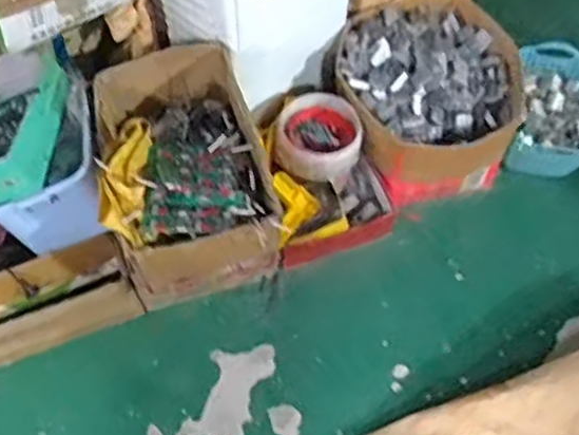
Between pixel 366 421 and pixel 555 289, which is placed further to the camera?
pixel 555 289

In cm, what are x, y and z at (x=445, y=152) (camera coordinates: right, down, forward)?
(31.6, -13.1, 147.7)

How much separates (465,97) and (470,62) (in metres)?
0.08

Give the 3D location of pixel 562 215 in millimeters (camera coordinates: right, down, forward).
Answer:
(571, 1, 1531)

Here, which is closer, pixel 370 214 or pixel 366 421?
pixel 366 421

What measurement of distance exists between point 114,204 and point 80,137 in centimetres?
16.9

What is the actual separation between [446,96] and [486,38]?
173 mm

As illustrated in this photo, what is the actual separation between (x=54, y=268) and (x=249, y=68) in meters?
0.59

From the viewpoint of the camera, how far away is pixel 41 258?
126.9 cm

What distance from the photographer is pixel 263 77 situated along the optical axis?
4.961ft

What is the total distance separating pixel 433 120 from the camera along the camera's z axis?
1.42 m

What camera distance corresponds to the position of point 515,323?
4.740ft

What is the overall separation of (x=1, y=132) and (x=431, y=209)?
0.89m

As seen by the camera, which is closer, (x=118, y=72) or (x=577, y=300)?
(x=118, y=72)

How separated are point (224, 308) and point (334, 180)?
363 mm

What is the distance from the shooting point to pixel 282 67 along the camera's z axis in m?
1.49

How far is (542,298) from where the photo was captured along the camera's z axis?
4.961 feet

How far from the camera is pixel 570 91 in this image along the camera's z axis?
157.4 cm

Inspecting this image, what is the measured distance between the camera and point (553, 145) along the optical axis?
1535 millimetres

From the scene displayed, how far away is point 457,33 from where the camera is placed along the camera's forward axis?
59.42 inches

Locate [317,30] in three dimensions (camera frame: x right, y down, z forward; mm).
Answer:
(51, -376, 1437)
